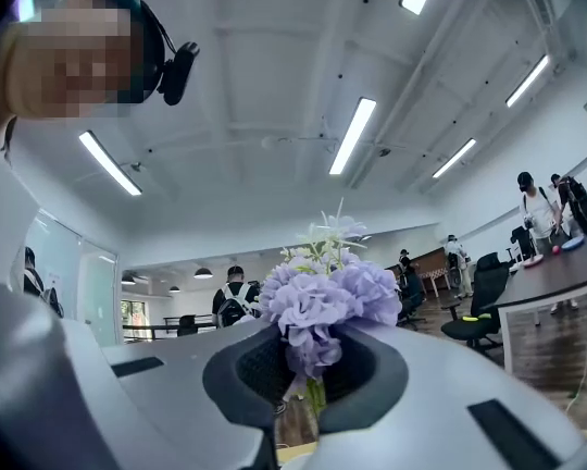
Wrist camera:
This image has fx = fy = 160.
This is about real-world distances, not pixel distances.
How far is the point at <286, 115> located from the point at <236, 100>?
~876 mm
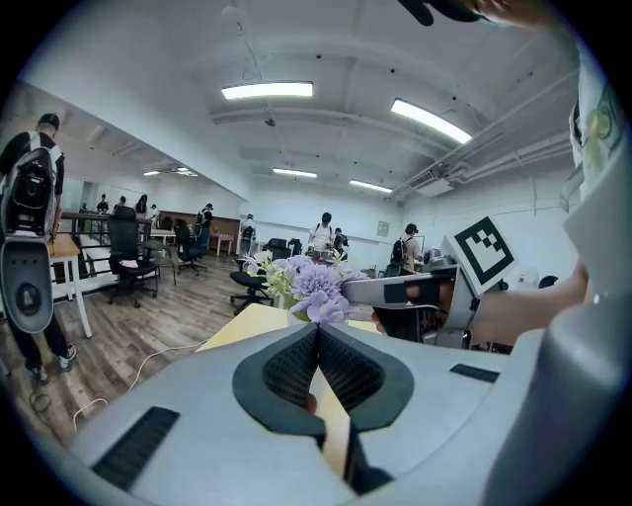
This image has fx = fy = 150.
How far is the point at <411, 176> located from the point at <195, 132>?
~6007 mm
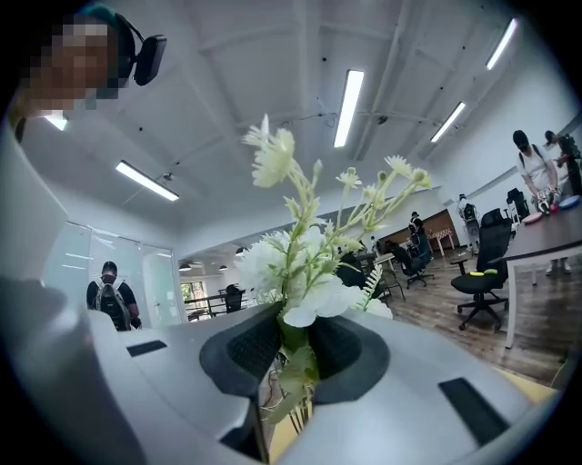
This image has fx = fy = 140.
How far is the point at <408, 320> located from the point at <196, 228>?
~4946 mm
